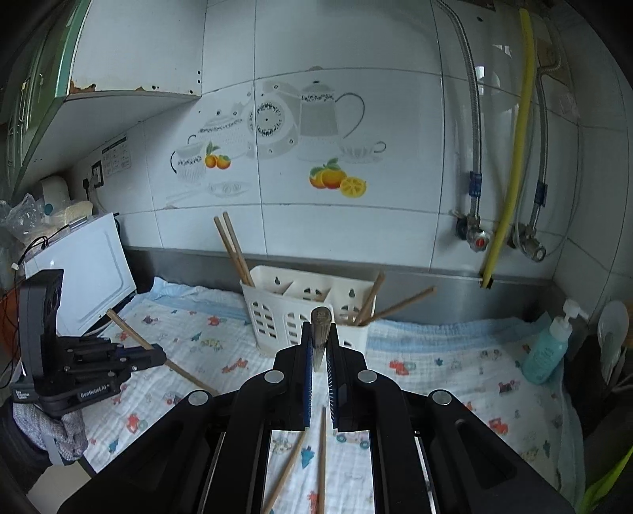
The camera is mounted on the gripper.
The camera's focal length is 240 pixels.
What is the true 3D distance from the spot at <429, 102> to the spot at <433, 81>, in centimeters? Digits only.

4.2

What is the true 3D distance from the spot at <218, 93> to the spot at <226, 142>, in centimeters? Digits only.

11.1

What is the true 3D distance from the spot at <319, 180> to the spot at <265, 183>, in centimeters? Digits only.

10.4

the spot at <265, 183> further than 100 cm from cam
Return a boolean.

False

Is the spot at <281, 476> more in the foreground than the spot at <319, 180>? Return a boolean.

True

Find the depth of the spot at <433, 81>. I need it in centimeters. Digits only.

27.5

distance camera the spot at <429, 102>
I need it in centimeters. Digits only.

29.6

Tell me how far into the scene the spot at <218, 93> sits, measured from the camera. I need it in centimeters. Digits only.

36.0

